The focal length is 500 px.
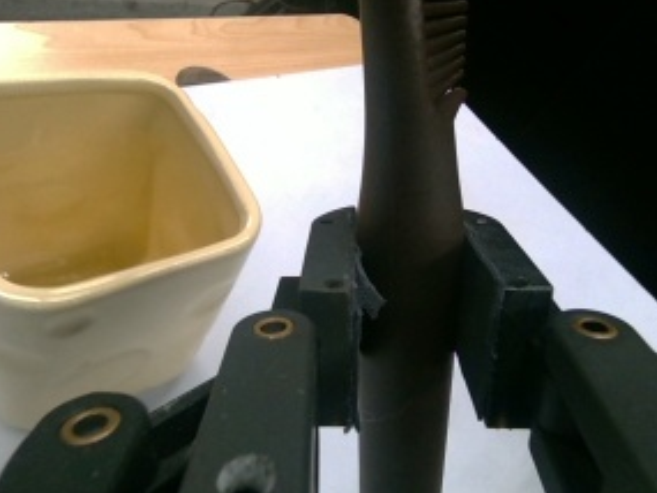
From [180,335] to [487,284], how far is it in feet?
0.43

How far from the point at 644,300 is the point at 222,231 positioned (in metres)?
0.41

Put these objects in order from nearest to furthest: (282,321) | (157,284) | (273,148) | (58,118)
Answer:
(282,321) → (157,284) → (58,118) → (273,148)

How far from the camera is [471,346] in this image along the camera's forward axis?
0.09 m

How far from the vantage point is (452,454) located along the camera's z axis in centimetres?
27.1

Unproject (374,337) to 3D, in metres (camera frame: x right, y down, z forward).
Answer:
(0.009, 0.017, 0.093)

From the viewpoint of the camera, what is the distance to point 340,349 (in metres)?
0.08

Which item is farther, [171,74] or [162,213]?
[171,74]

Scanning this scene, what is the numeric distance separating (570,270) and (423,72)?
38.7cm

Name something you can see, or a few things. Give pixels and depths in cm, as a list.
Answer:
- cup [81,245]: 23.3 cm

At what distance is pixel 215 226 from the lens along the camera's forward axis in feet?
0.61

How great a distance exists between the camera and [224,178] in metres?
0.17

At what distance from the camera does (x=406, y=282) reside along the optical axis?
8.9cm

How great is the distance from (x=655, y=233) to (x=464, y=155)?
2.388 feet

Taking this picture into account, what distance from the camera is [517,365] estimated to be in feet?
0.26

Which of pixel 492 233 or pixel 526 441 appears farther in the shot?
pixel 526 441

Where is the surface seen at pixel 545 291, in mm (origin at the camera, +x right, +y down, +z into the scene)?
(33, 7, 74)

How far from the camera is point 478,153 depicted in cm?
46.7
